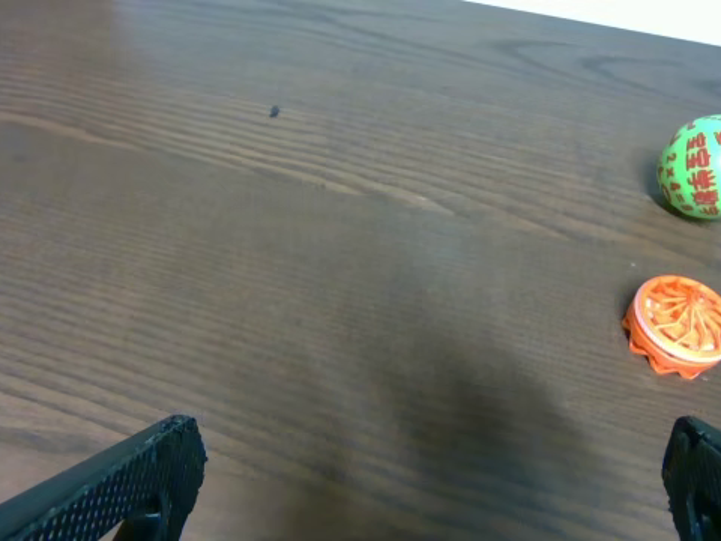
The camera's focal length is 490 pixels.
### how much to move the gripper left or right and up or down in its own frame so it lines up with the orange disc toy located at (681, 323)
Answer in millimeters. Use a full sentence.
The alignment correction needed for the orange disc toy located at (681, 323) in the gripper frame is 128 millimeters right and 58 millimeters down.

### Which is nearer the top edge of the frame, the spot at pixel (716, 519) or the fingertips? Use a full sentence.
The fingertips are closer to the top edge than the spot at pixel (716, 519).

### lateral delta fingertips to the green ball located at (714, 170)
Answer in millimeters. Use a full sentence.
For the fingers to line up with the green ball located at (714, 170), the hand should shift 173 millimeters right.

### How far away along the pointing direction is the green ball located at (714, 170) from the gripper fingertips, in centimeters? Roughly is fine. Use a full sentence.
Along the tool axis, the green ball located at (714, 170) sits beyond the tool tip by 22 centimeters.

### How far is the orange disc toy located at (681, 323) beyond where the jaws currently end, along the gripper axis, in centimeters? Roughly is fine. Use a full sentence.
The orange disc toy located at (681, 323) lies ahead of the gripper tips, along the gripper axis, by 14 centimeters.

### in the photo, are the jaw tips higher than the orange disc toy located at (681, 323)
No.

